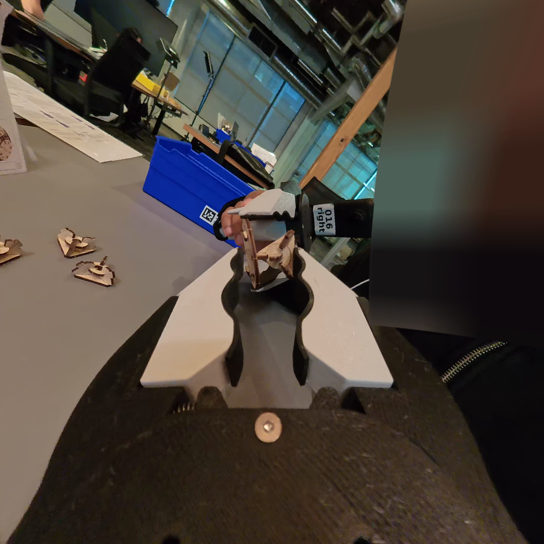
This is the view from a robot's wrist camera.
Operator: Quick one: depth of the grey table at (88,191) in inches? A rough figure will do. Digits only.
Robot: 13
Operator: Quick one: depth of the blue bin at (182,176) in inches? A rough figure will do. Digits only.
Robot: 16
Operator: Quick one: depth of pixel (371,49) in inches? A rough figure will do. Digits only.
Robot: 125
Operator: Quick one: depth of pixel (219,262) in inches? A rough figure will do. Digits only.
Robot: 5
Operator: Quick one: depth of pixel (352,92) in inches? A rough figure will do. Digits only.
Robot: 142
